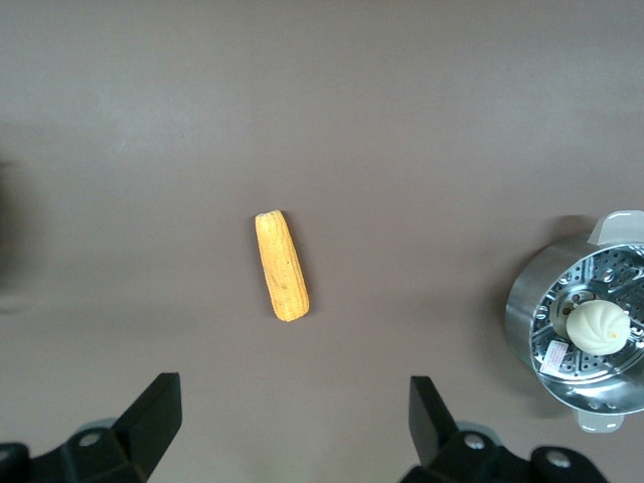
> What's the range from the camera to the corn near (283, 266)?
52.0 cm
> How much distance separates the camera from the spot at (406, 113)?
52.4 cm
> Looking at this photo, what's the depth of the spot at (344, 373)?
60.4 cm
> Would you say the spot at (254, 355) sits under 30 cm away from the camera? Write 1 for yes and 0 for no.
0
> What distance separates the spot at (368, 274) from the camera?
57.0 cm
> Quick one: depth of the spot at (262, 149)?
53.6 cm
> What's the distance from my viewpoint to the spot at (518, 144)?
53.0 cm
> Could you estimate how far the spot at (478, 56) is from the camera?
50.9 cm
